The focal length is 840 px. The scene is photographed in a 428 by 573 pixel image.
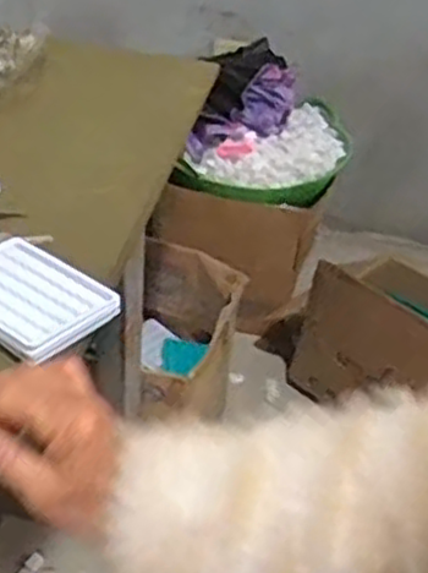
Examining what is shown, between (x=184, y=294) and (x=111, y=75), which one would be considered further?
(x=184, y=294)

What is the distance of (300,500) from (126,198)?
447mm

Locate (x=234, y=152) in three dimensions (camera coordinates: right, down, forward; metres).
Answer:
(0.036, -0.249, 1.593)

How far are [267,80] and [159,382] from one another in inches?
27.99

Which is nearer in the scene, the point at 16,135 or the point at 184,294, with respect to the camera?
the point at 16,135

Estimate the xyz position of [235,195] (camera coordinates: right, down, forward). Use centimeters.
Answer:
(3.8, -16.5, 155.4)

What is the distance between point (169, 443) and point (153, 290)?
106.8 centimetres

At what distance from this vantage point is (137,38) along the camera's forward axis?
1940 millimetres

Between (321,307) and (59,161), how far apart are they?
0.73 metres

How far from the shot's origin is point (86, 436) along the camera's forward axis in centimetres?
44.4

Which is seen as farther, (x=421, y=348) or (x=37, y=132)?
(x=421, y=348)

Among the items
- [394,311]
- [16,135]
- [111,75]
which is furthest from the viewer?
[394,311]

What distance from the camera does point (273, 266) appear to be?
1.61 meters

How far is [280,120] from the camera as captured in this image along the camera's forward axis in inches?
64.24

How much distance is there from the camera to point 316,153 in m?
1.62

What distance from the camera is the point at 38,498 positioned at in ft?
1.45

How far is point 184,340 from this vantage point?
146.1 cm

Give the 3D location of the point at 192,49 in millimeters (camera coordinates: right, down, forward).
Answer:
(-49, -518, 1883)

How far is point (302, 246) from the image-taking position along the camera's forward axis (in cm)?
161.1

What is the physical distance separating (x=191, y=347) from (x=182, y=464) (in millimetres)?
999

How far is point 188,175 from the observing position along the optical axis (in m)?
1.56

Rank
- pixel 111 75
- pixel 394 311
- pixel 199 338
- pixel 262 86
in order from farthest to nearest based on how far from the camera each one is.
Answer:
pixel 262 86
pixel 199 338
pixel 394 311
pixel 111 75

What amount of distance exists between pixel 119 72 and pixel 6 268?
40.5cm
